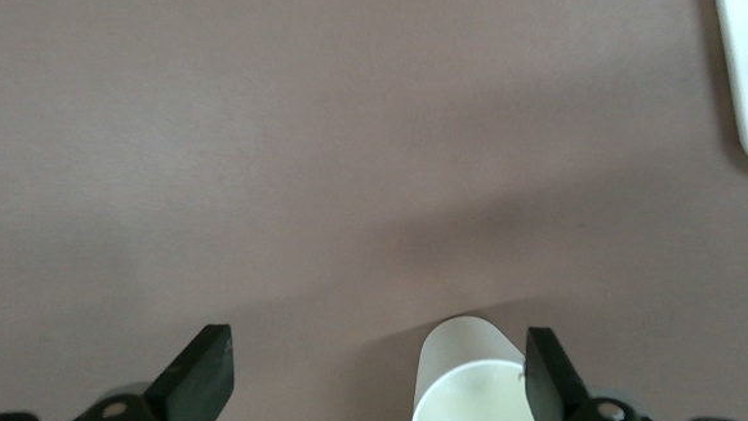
the cup lateral offset ... right by 5.8 cm
gripper line to the cup, vertical (wrist cam) ... down by 10.4 cm
the cup distance from lens ... 32.0 cm
